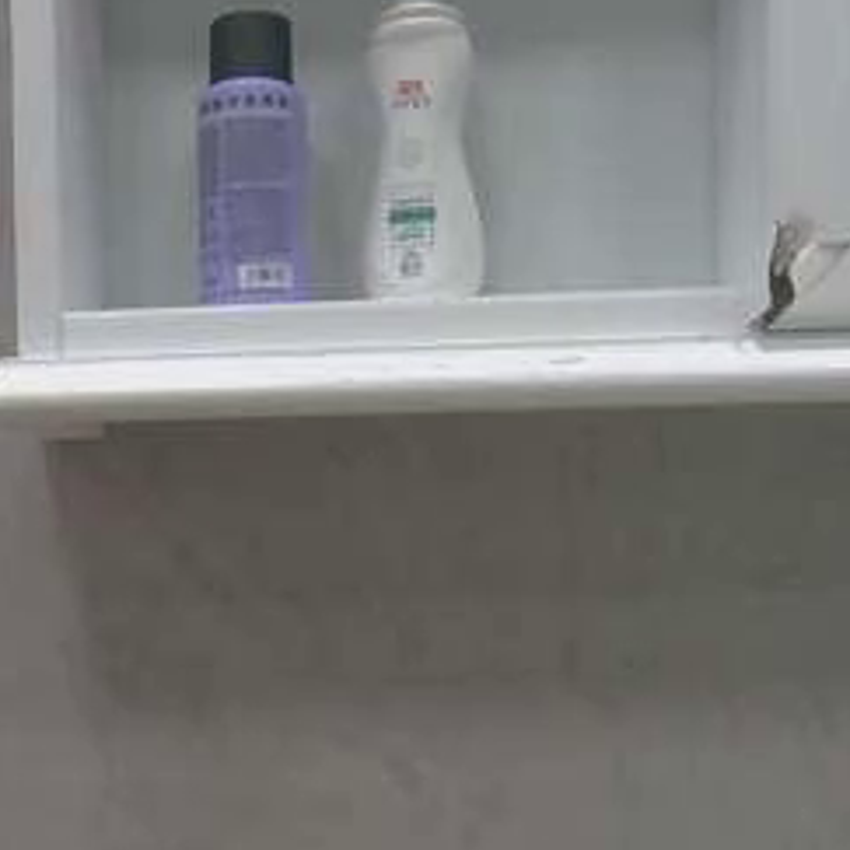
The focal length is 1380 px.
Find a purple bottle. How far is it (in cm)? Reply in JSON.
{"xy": [253, 159], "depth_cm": 55.4}
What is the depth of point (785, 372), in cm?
49.1
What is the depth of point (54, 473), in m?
0.631
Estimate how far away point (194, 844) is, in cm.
62.9
